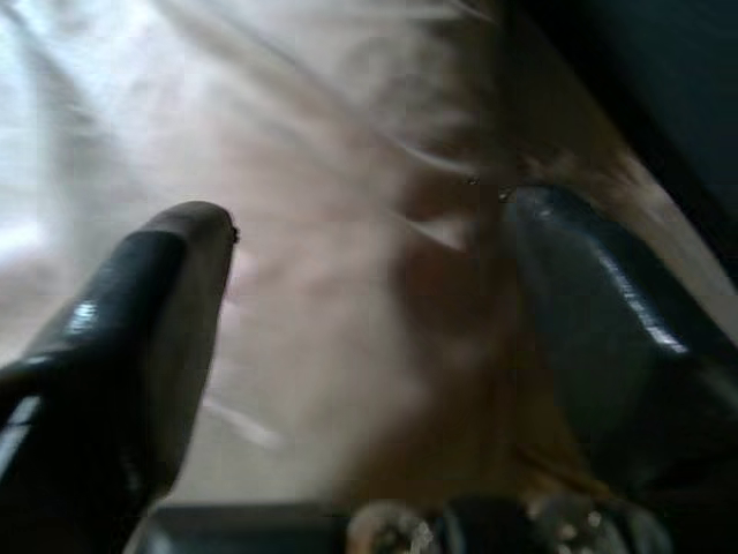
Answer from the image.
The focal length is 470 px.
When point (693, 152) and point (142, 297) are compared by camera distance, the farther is point (693, 152).
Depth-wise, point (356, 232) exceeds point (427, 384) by 2.4 centimeters.
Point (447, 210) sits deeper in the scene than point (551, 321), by 8.2 centimeters.
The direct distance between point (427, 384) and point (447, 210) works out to 6.4 centimeters.
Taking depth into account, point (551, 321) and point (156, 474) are 6.5 centimeters apart.
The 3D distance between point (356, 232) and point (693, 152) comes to 24.7 centimeters.
